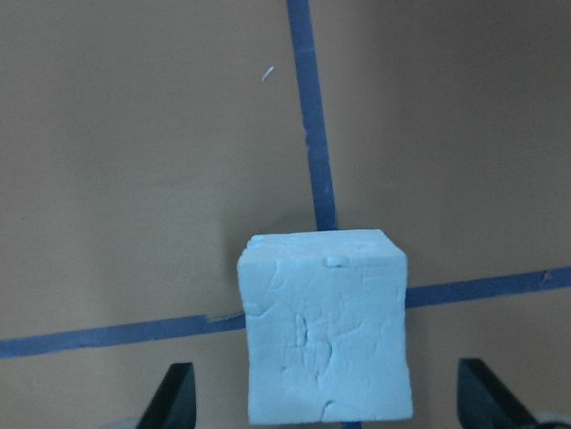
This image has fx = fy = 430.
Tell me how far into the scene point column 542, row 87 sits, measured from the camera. 182 mm
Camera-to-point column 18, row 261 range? 204 mm
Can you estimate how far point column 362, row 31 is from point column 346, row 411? 152 mm
